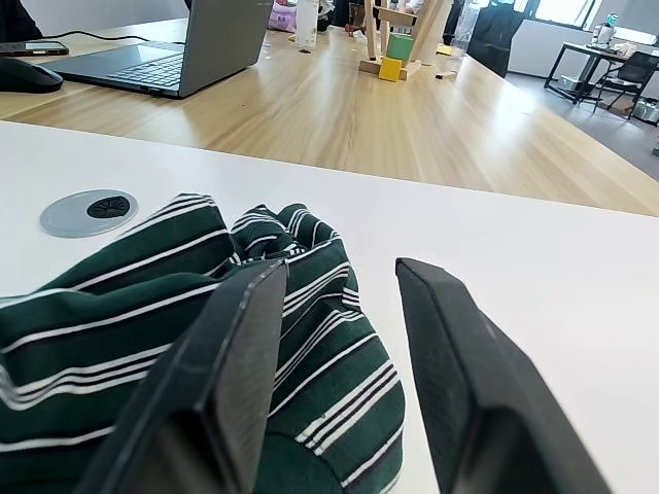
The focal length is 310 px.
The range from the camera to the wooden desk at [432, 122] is 54.3 centimetres.
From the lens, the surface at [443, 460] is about 6.6 centimetres away.
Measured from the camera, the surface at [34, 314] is 11.4 centimetres away.
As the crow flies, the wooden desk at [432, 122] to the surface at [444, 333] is 56.6 centimetres.
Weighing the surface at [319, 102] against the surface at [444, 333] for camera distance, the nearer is the surface at [444, 333].
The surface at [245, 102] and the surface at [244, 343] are 51.1 centimetres apart.
